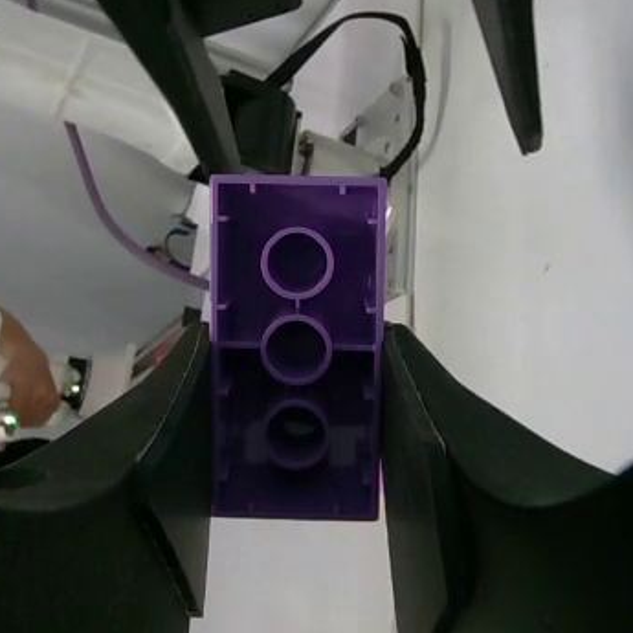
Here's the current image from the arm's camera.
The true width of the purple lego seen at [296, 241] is 3 cm.
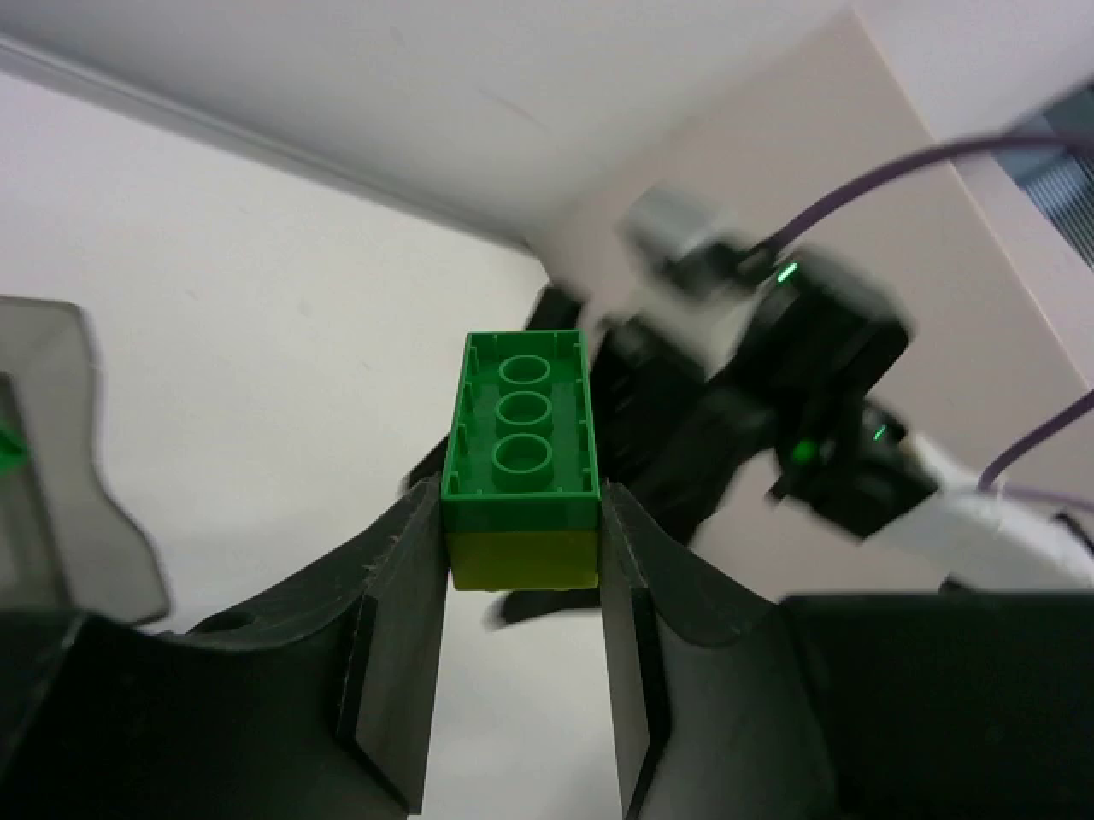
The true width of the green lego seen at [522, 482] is 3 cm.
